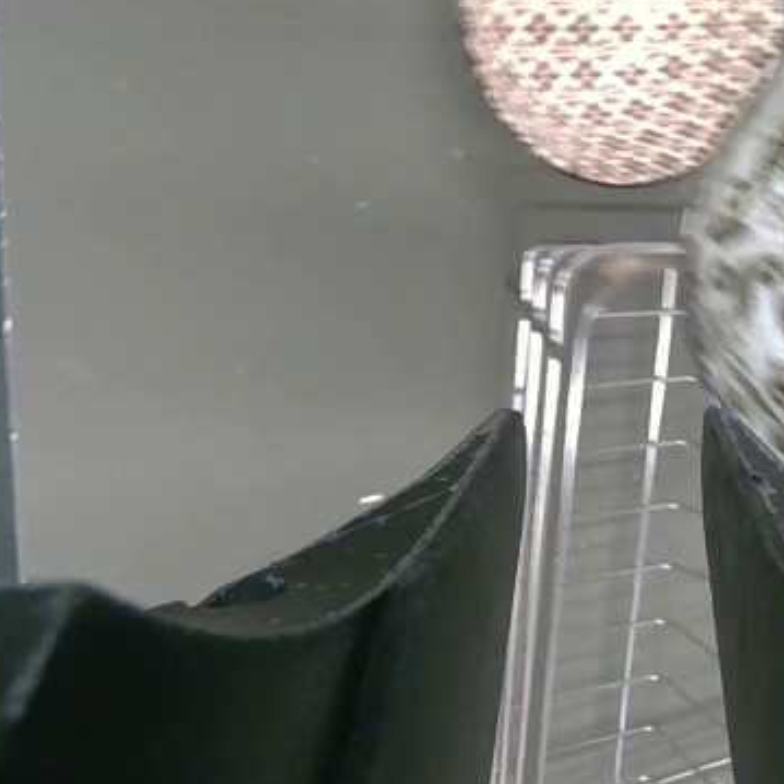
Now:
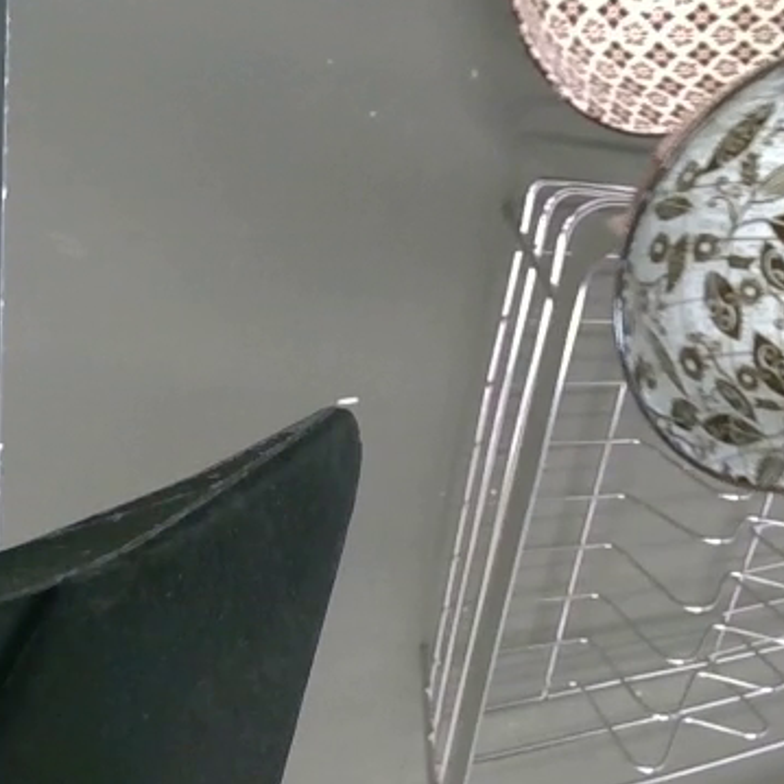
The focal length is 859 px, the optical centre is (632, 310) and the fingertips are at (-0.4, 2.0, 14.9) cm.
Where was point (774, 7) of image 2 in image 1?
[744, 46]
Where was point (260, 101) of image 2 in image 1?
[250, 206]
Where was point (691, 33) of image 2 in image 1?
[665, 84]
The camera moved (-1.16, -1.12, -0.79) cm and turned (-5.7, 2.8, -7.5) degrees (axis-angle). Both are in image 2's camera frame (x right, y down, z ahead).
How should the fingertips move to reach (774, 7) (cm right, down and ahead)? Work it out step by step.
Match in image 1: (744, 46)
Lens distortion: small
With the camera's turn undone = (744, 46) rotated by (5.7, -2.8, 7.5) degrees = (745, -34)
Shift in y = -34 - 7 = -41 px
Pixels from centre = -34 - 310 = -344 px
Depth = (focal length * move down - pixels from centre * move ahead) / shift = (859 * (-1.12) - (-344) * (-0.79)) / (-41) = (-962.08 - 271.76) / (-41) = -1233.84 / (-41) = 30.1 cm
Right of the camera = (x - centre x) * depth / focal length = (774 - 632) * 30.1 / 859 = 5.0 cm
Down from the camera = (y - centre y) * depth / focal length = (7 - 310) * 30.1 / 859 = -10.6 cm
Offset = (right, down, depth) - fingertips = (5.0, -10.6, 30.1) - (-0.4, 2.0, 14.9) = (5.4, -12.6, 15.2) cm
Would closing now pinch that exact spot? no
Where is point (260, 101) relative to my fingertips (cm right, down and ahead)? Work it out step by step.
Match in image 1: (250, 206)
Lens distortion: small
With the camera's turn undone = (250, 206) rotated by (5.7, -2.8, 7.5) degrees = (214, 60)
Shift in x = 214 - 260 = -46 px
Pixels from centre = 214 - 632 = -418 px
Depth = (focal length * move right - pixels from centre * move ahead) / shift = (859 * (-1.16) - (-418) * (-0.79)) / (-46) = (-996.44 - 330.22) / (-46) = -1326.66 / (-46) = 28.8 cm
Right of the camera = (x - centre x) * depth / focal length = (260 - 632) * 28.8 / 859 = -12.5 cm
Down from the camera = (y - centre y) * depth / focal length = (101 - 310) * 28.8 / 859 = -7.0 cm
Offset = (right, down, depth) - fingertips = (-12.5, -7.0, 28.8) - (-0.4, 2.0, 14.9) = (-12.1, -9.0, 13.9) cm
Would closing now pinch that exact spot? no
